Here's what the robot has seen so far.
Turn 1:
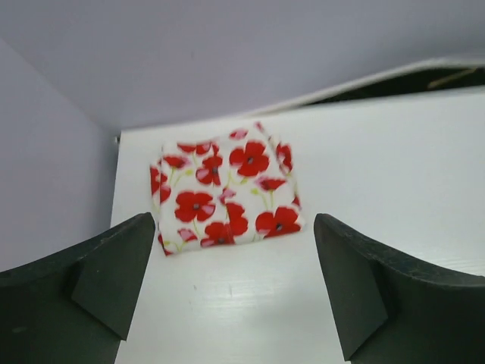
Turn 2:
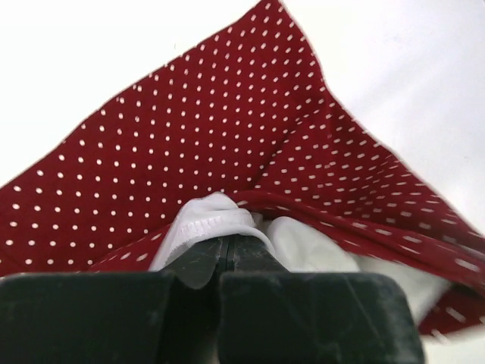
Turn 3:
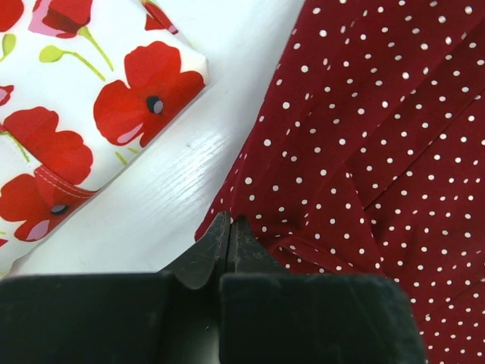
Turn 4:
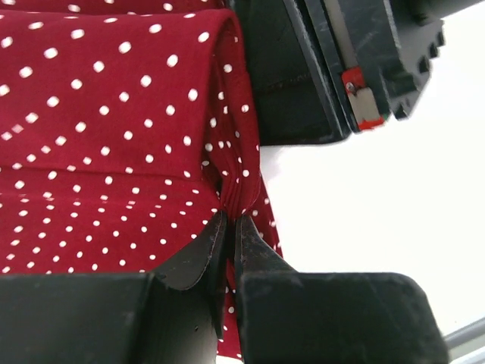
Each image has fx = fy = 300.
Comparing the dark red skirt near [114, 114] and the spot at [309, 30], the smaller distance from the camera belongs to the spot at [309, 30].
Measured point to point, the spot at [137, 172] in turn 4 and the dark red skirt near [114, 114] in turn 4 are 2.9cm apart.
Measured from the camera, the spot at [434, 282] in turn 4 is 20.9cm away.
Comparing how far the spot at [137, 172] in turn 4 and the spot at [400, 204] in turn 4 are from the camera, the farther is the spot at [400, 204] in turn 4.
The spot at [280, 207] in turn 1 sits 43.2cm from the camera.
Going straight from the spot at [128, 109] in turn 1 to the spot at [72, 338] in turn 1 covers 49.0cm.
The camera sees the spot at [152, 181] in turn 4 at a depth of 14.5cm.
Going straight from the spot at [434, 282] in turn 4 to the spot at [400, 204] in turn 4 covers 7.2cm.
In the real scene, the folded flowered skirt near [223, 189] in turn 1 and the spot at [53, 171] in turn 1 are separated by 24.6cm, point to point.
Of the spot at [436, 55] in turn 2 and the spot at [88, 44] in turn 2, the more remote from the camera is the spot at [436, 55] in turn 2.
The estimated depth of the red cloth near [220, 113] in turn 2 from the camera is 24.6cm.
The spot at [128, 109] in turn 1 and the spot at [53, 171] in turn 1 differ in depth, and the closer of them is the spot at [53, 171] in turn 1.
